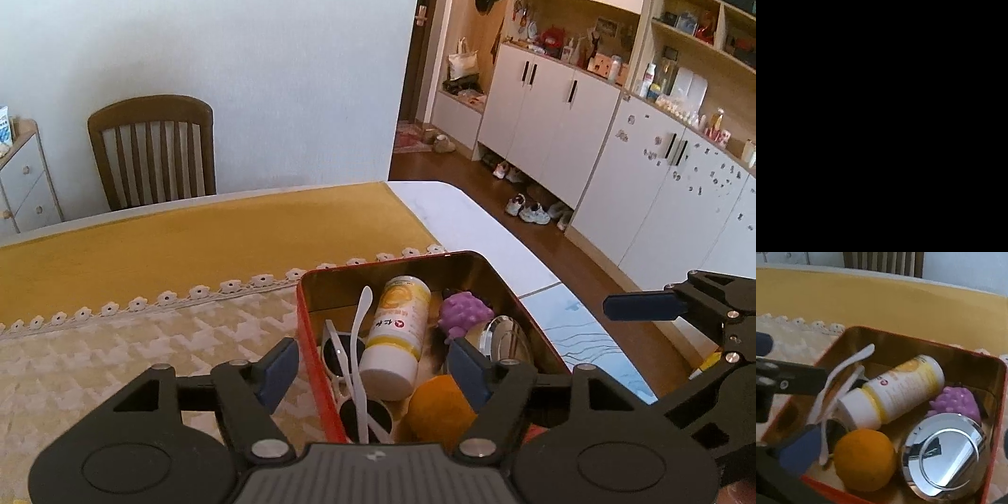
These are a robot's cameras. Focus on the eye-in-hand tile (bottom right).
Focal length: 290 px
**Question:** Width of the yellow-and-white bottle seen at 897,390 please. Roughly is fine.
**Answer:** 45 millimetres.

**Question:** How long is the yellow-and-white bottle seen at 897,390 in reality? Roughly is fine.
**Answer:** 113 millimetres.

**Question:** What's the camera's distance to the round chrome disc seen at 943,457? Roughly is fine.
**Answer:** 225 millimetres.

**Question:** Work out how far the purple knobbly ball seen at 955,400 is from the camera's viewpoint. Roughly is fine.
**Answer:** 264 millimetres.

